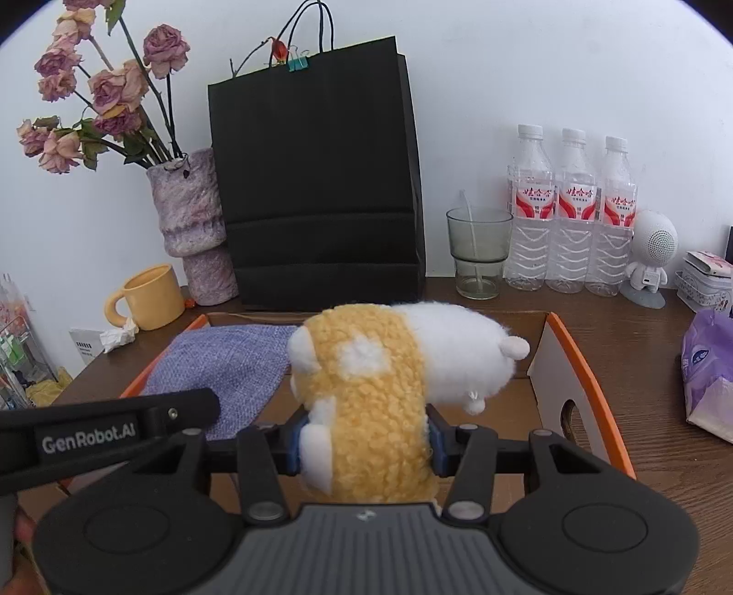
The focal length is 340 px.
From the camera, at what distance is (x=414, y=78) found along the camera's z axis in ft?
1.180

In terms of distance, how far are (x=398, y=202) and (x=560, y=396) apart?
0.836 ft

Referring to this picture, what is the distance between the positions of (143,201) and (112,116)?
0.336 m

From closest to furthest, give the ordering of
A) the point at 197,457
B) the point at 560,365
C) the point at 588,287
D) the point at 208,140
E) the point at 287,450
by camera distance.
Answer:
the point at 197,457
the point at 287,450
the point at 560,365
the point at 588,287
the point at 208,140

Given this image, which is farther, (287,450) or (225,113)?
(225,113)

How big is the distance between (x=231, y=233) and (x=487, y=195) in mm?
356

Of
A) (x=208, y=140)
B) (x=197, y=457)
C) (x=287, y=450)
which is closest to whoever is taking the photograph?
(x=197, y=457)

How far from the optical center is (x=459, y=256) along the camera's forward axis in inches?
16.19

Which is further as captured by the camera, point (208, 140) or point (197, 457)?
point (208, 140)

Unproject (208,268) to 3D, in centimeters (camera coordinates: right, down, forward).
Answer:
(-24.5, -9.6, 47.9)

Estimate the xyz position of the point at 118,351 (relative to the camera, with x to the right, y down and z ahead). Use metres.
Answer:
(-0.387, 0.032, 0.427)

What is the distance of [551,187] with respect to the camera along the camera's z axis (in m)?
0.358

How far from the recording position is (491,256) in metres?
0.394

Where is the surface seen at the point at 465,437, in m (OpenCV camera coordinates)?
(0.029, 0.032, 0.096)

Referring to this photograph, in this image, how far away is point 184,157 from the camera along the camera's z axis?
1.233 feet

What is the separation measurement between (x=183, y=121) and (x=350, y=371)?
583 millimetres

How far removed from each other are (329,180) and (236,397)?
0.929 feet

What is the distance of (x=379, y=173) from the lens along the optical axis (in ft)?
1.118

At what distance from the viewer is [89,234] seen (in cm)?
63.8

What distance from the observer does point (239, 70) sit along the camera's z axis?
0.350m

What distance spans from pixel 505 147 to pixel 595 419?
1.230ft

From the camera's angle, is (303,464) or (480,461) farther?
(303,464)

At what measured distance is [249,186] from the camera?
0.384m
